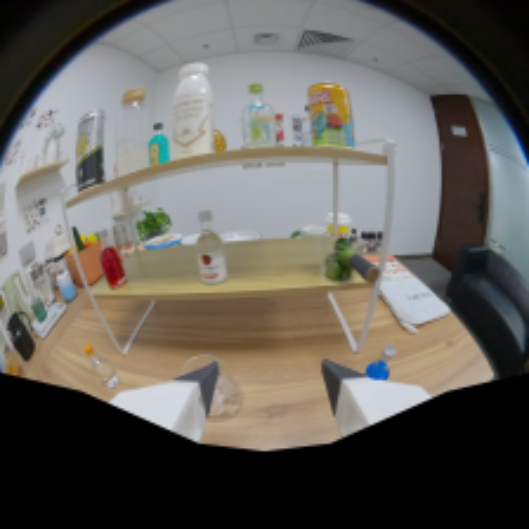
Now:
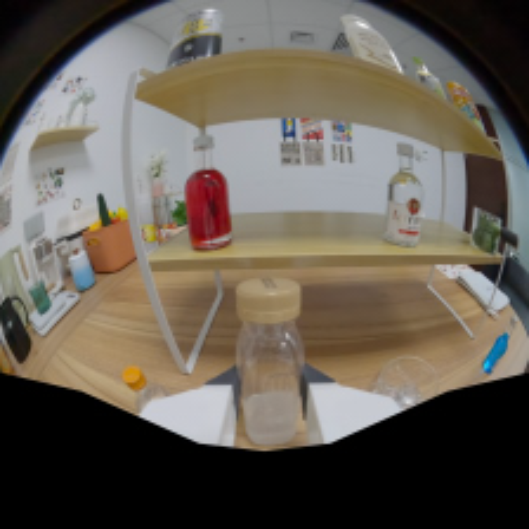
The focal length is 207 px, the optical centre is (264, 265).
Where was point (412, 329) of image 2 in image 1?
[281, 336]
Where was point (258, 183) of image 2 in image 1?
[222, 187]
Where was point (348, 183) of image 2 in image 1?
[309, 182]
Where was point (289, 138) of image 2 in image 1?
hidden
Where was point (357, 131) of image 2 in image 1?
hidden
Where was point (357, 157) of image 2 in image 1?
hidden
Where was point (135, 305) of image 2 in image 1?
[102, 312]
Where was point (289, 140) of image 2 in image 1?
hidden
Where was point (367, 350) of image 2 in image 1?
[231, 348]
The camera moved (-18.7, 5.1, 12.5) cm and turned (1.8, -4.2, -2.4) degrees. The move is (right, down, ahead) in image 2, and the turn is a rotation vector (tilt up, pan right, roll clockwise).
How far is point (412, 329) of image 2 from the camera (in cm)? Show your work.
In image 1: (281, 336)
Lens distortion: too large to triangulate
Depth by eye ~ 26.4 cm
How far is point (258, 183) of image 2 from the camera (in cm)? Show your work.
In image 1: (222, 187)
Lens distortion: too large to triangulate
Depth by eye ~ 184.1 cm
